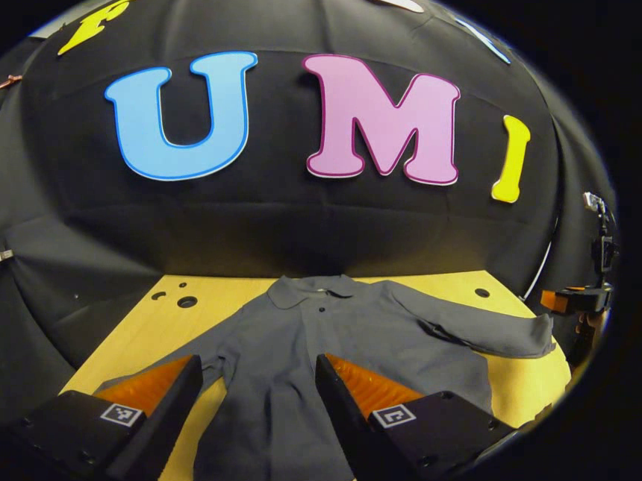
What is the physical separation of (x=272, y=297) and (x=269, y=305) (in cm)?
3.0

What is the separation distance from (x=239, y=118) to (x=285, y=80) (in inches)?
5.03

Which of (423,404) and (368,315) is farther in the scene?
(368,315)

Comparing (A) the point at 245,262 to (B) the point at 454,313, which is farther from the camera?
(A) the point at 245,262

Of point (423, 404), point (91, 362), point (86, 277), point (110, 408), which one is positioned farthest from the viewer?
point (86, 277)

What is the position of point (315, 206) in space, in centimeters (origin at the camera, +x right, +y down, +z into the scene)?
(-1.0, -8.2, 51.0)

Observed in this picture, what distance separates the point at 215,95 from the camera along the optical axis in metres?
0.346

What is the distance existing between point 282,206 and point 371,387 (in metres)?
0.444

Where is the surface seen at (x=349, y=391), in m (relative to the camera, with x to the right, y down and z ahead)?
(0.021, 0.087, 0.102)

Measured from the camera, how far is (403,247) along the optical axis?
2.007 feet

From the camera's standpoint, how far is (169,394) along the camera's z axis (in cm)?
7.5

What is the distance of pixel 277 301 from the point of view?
1.725ft

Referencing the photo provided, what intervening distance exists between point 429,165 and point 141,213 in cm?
68.4

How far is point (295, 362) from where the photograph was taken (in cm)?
35.4

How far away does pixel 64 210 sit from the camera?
0.371m

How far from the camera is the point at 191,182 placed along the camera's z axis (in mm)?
430

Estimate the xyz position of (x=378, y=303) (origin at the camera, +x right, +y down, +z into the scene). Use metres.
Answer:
(0.140, 0.163, 0.534)

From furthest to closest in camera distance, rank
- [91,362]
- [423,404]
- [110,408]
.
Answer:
[91,362], [423,404], [110,408]

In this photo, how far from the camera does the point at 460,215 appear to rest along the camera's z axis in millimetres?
575

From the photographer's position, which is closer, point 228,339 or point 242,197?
point 228,339

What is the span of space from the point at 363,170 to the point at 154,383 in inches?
19.65

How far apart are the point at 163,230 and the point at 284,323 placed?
0.384 metres

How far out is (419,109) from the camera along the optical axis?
41.4 cm
